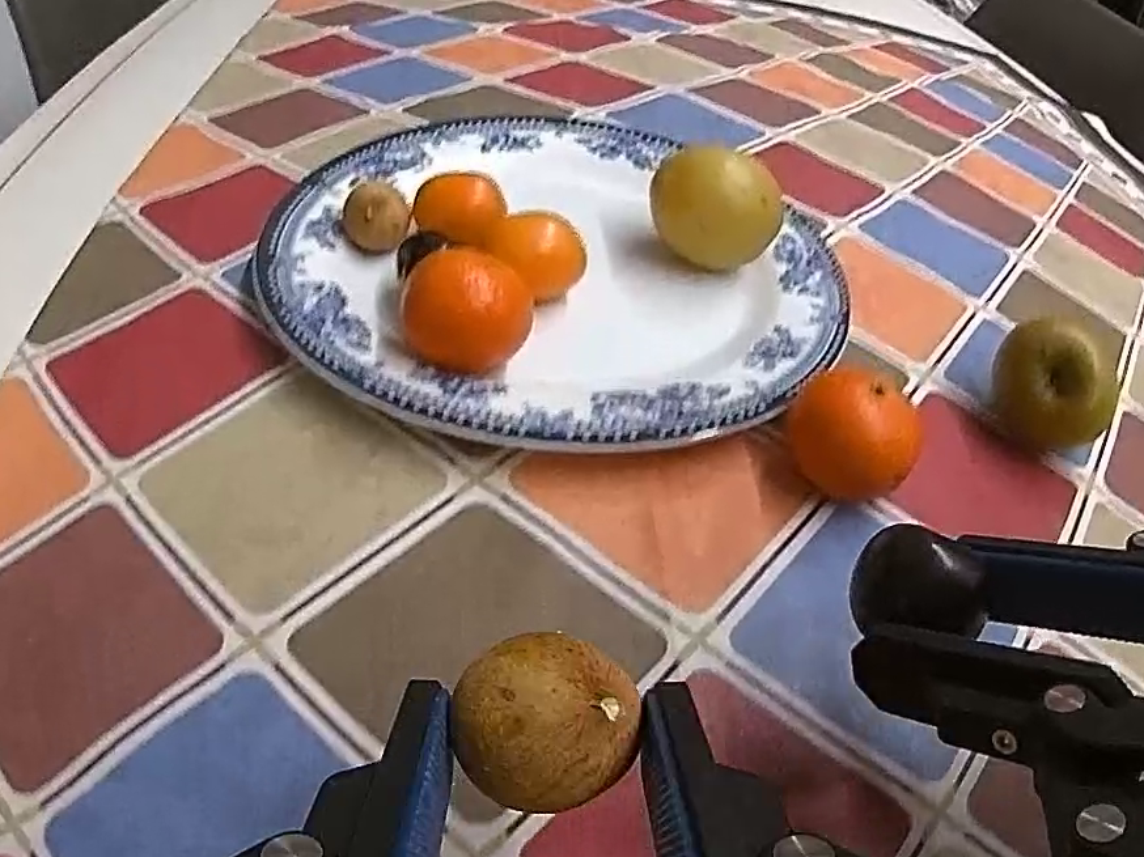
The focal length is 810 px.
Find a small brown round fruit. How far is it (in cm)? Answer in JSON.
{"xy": [547, 721], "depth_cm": 10.2}
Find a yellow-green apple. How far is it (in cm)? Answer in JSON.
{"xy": [716, 202], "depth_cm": 26.6}
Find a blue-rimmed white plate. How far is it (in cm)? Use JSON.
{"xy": [687, 356], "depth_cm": 26.0}
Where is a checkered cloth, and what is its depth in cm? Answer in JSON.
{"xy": [134, 609], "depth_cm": 18.5}
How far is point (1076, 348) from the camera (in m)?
0.225
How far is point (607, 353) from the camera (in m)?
0.258
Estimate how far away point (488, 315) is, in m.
0.226
